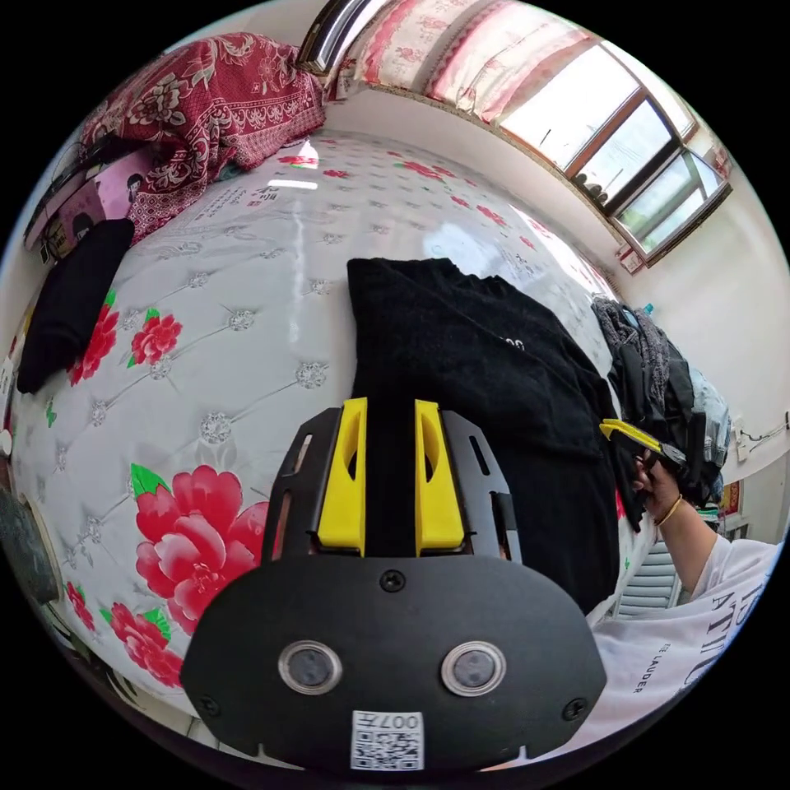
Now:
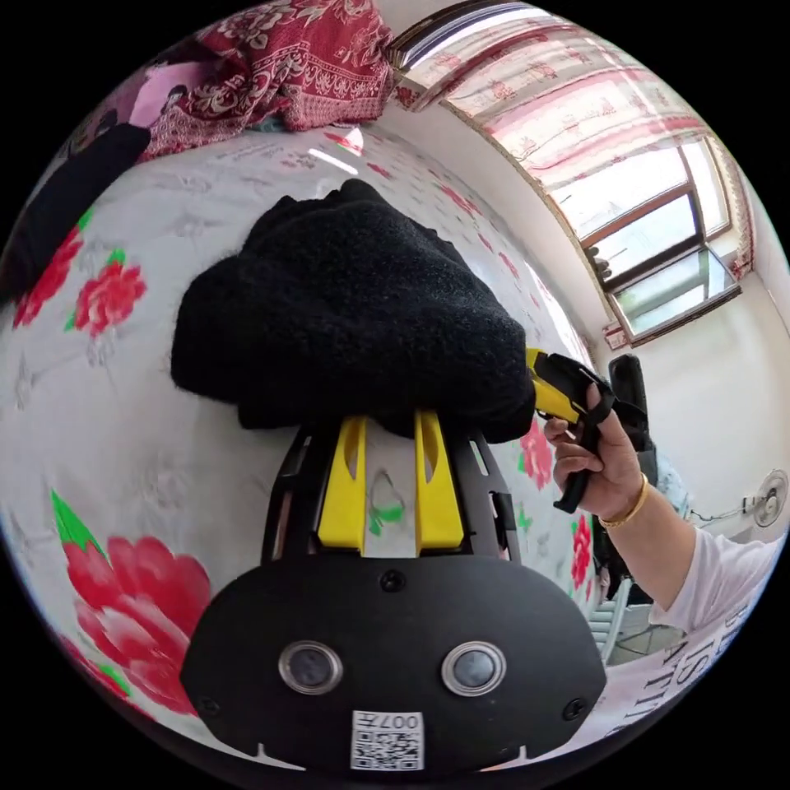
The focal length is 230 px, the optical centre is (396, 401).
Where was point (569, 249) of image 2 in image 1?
[554, 182]
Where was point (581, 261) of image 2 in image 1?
[570, 191]
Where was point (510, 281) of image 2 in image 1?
[495, 231]
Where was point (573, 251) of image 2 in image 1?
[559, 183]
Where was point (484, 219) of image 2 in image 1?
[457, 179]
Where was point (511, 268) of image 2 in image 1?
[494, 218]
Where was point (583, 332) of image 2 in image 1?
[597, 263]
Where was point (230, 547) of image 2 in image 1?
[268, 469]
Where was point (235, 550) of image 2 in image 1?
[272, 471]
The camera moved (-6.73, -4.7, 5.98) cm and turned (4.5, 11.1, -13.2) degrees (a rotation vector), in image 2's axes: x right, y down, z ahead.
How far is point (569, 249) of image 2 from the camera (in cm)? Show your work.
Same point in image 1: (554, 182)
Lens distortion: too large to triangulate
Depth by eye ≈ 113.9 cm
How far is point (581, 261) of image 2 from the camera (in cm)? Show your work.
Same point in image 1: (570, 191)
Lens distortion: too large to triangulate
Depth by eye ≈ 117.4 cm
